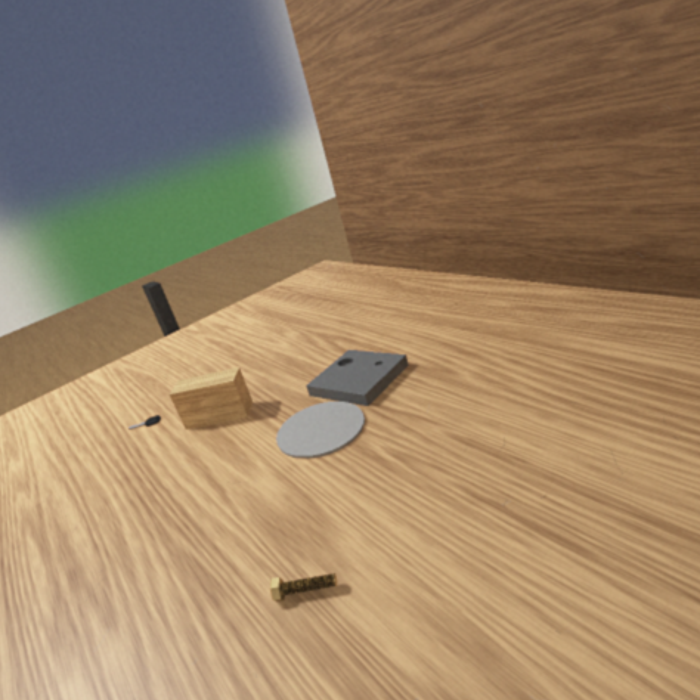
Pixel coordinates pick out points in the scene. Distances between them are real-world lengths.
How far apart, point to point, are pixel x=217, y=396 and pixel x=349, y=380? 16.6cm.
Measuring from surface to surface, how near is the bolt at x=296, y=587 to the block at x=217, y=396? 28.4cm.
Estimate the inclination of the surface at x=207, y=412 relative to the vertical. 0 degrees.
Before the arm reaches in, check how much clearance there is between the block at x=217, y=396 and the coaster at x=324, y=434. 6.7cm.
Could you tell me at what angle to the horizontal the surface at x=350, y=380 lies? 0 degrees.
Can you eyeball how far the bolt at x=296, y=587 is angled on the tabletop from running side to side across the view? 1 degree.
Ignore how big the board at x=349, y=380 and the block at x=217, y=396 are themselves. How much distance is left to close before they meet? 8.0cm.
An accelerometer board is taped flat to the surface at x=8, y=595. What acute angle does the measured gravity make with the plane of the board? 90 degrees.
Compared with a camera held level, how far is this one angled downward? 25 degrees.
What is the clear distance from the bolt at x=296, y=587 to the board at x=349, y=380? 24.3cm.
